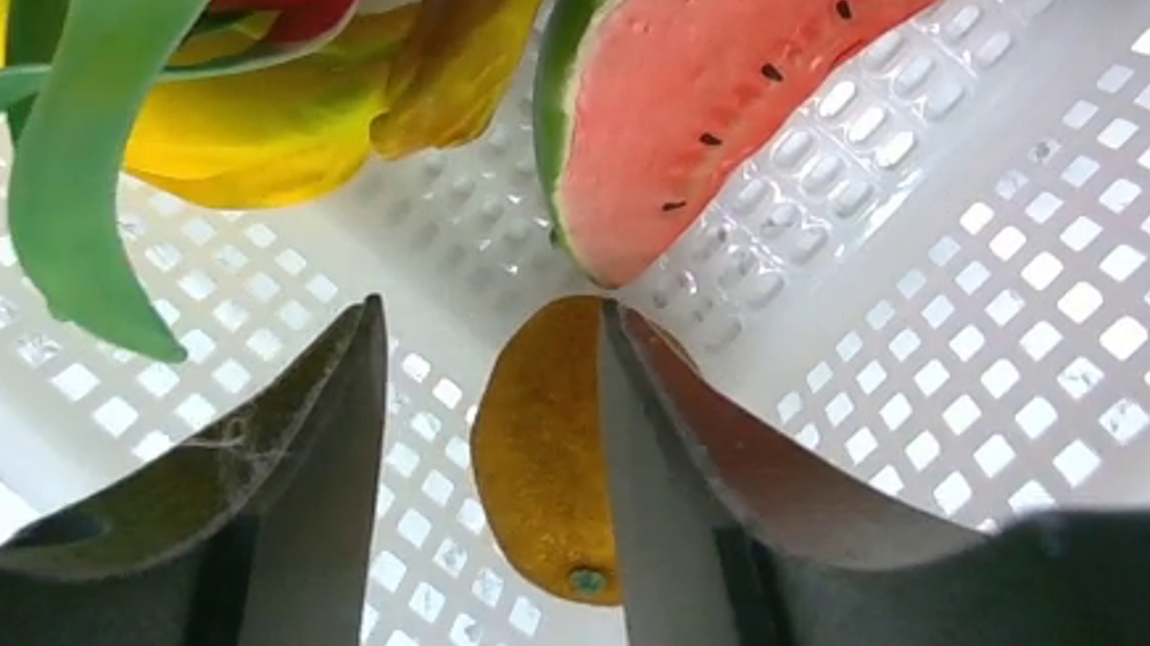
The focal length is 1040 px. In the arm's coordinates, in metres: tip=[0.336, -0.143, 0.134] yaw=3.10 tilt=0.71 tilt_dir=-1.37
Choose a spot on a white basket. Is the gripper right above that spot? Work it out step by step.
White basket: pixel (1037, 267)
Going straight down, the gripper lands at: (569, 207)
Gap right in the image ≈ 0.096 m
Gap up in the image ≈ -0.007 m
Image right, in the arm's axes = (cos(yaw), sin(yaw)) = (cos(3.10), sin(3.10)) = (-0.999, 0.042)
Image up, in the arm's axes = (-sin(yaw), cos(yaw)) = (-0.042, -0.999)
Move = gap right × image right + gap up × image up = 0.096 × (-0.999, 0.042) + (-0.007) × (-0.042, -0.999) = (-0.096, 0.011) m
New position = tip + move = (0.336, -0.143) + (-0.096, 0.011) = (0.240, -0.132) m
Distance to move = √((-0.096)² + 0.011²) = 0.097 m
Lined up (within 0.02 m)? 0.097 ≥ 0.02, so no
